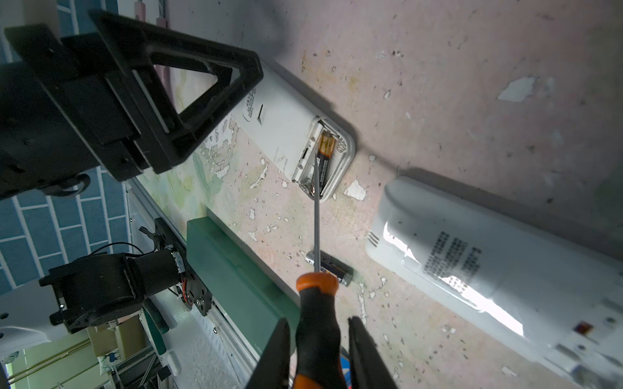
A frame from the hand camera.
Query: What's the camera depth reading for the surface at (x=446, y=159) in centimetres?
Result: The surface at (x=446, y=159) appears at a camera distance of 12.1 centimeters.
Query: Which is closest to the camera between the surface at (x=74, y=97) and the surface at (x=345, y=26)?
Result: In the comparison between the surface at (x=74, y=97) and the surface at (x=345, y=26), the closer to the camera is the surface at (x=74, y=97).
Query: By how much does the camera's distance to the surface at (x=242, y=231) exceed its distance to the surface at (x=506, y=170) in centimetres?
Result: Measured from the camera, the surface at (x=242, y=231) sits behind the surface at (x=506, y=170) by 15.5 centimeters.
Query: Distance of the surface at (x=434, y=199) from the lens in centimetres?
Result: From the viewpoint of this photo, the surface at (x=434, y=199) is 11.5 centimeters away.
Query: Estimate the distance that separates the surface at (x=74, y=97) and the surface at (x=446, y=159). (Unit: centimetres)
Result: The distance of the surface at (x=74, y=97) from the surface at (x=446, y=159) is about 18.0 centimeters.
